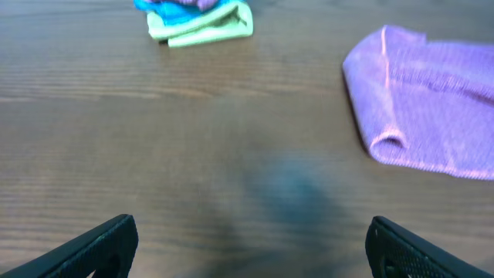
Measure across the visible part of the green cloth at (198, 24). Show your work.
True span ≈ 15.2 cm
Opposite edges: (149, 31), (252, 18)
Span in the image = sqrt((252 - 149)^2 + (31 - 18)^2) = 104 px
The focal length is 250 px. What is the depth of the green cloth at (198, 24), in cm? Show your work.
Depth = focal length * true span / span in the image = 250 * 15.2 / 104 = 36.5 cm
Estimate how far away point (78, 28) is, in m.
0.41
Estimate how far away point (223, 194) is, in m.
0.23
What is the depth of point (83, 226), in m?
0.21
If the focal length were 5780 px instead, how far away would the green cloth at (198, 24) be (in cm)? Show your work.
Depth = focal length * true span / span in the image = 5780 * 15.2 / 104 = 844.8 cm
